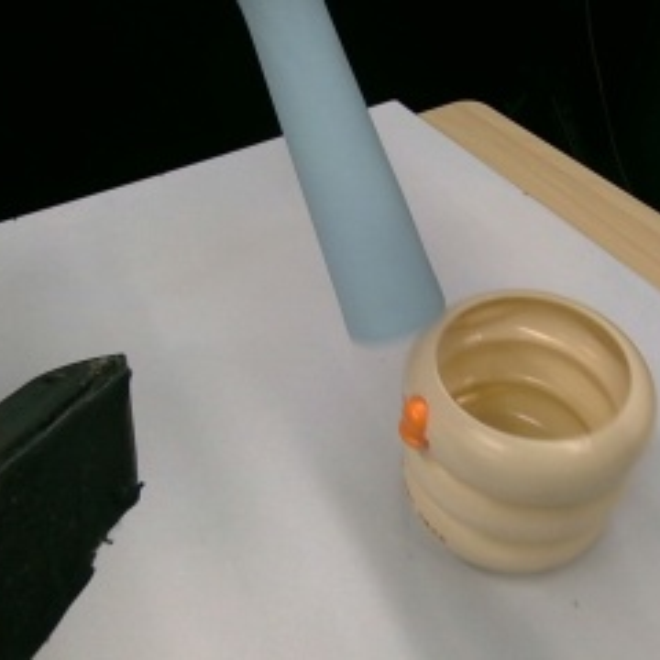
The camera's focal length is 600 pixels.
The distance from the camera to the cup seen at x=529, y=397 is 11 inches.
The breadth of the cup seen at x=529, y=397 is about 4 inches.
